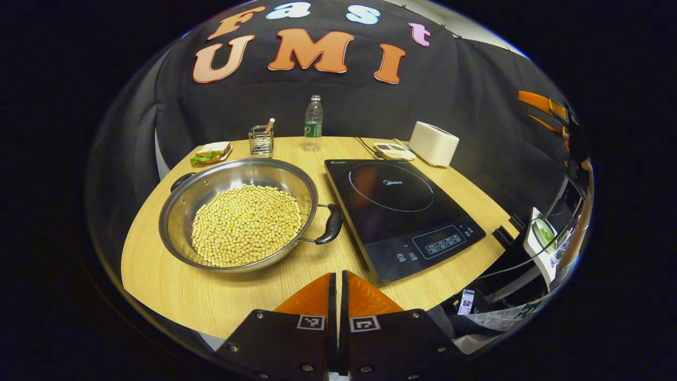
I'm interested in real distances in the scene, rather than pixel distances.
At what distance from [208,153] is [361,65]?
77.1 cm

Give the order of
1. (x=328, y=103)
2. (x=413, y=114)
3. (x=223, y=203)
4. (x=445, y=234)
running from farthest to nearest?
(x=413, y=114) → (x=328, y=103) → (x=223, y=203) → (x=445, y=234)

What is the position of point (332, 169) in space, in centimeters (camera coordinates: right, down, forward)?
(-1.4, -6.0, 37.7)

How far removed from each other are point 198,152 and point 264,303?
53.8 cm

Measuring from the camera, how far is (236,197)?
314 millimetres

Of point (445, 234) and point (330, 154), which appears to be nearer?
point (445, 234)

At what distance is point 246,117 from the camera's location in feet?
2.130

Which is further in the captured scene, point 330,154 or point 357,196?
point 330,154

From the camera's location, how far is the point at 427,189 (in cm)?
35.1

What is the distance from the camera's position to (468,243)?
0.221m

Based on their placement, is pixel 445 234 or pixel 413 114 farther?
pixel 413 114

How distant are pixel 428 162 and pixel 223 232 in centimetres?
67.5

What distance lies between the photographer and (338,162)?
1.336ft

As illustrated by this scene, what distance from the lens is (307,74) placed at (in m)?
0.570

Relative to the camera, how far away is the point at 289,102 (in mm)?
656

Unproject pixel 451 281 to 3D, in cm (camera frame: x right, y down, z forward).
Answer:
(19.3, 17.2, 20.3)

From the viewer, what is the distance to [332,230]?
7.98 inches

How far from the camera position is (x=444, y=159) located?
1.797ft

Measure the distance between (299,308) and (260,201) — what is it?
275mm

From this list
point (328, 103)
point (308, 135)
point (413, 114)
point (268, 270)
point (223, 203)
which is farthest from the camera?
point (413, 114)

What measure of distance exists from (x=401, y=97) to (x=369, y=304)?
0.962 metres

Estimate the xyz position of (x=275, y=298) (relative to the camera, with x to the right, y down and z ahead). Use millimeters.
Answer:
(-83, 158, 171)

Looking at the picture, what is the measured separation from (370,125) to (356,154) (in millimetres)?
360
